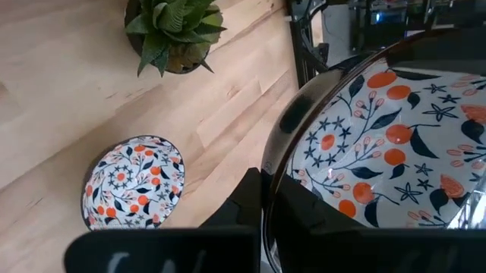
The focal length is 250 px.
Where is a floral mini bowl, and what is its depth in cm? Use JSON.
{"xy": [134, 185], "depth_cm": 31.5}
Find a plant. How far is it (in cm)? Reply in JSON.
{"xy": [178, 23], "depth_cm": 21.6}
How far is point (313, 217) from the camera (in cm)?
6.4
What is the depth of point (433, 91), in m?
0.126
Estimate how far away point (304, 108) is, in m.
0.090
